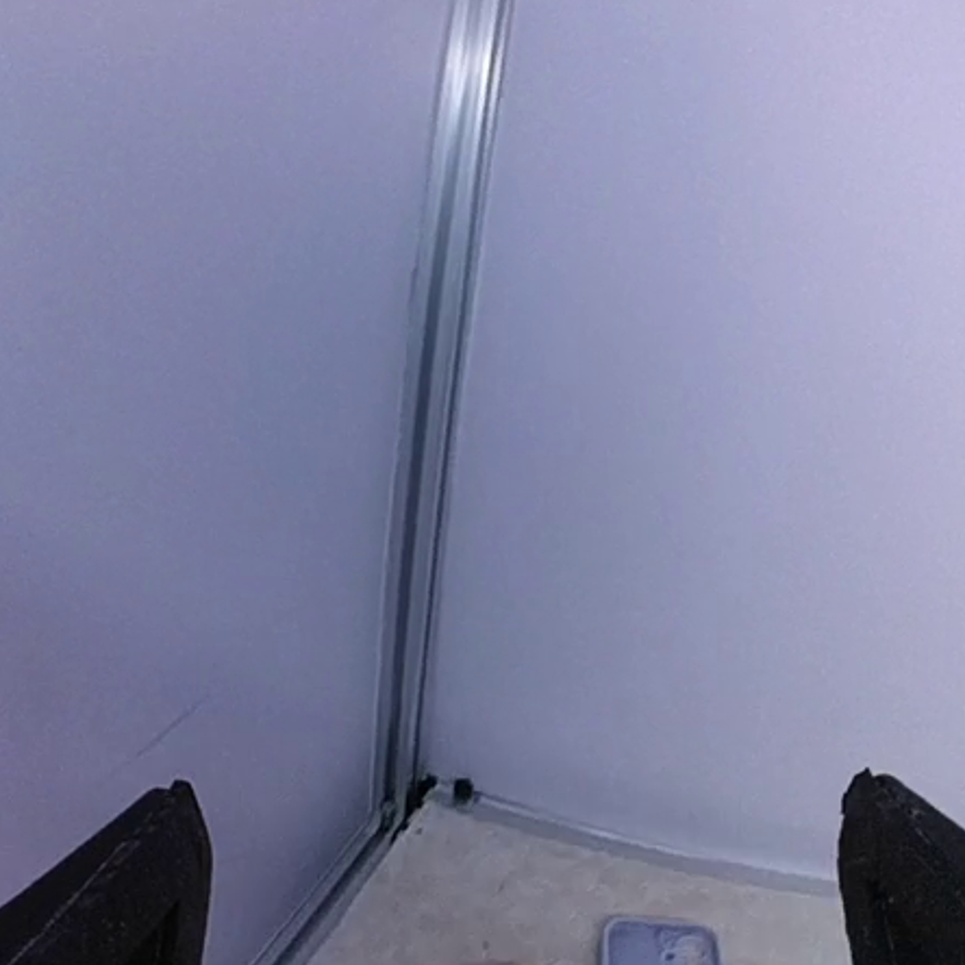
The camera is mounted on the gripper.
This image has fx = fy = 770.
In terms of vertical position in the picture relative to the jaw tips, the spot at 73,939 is further down.
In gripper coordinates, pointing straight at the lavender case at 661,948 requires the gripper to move down.
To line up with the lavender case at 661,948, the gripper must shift right.
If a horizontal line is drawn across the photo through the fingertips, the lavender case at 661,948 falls below it.
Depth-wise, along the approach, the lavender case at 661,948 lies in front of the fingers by 166 mm.
